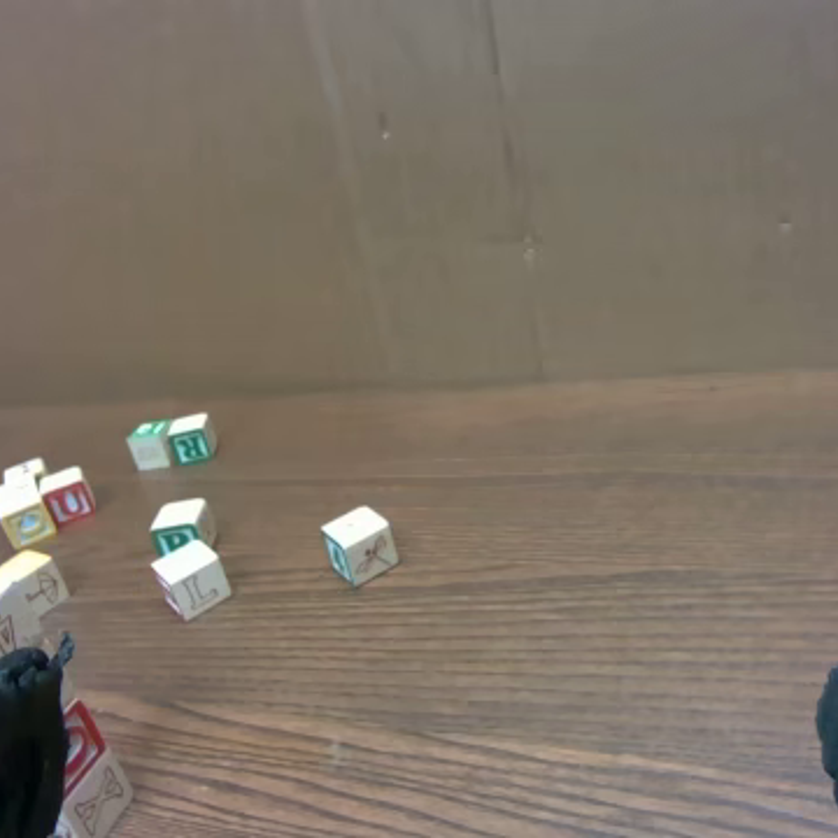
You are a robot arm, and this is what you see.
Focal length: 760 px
Q1. The gripper needs to line up with the number cube at (185, 522); what side-to-side move does that take? Measure in m. Roughly is fine.
A1. Left 0.18 meters.

Q2. Find the depth of the number cube at (185, 522). Measure in m. Roughly is fine.
A2. ~0.48 meters.

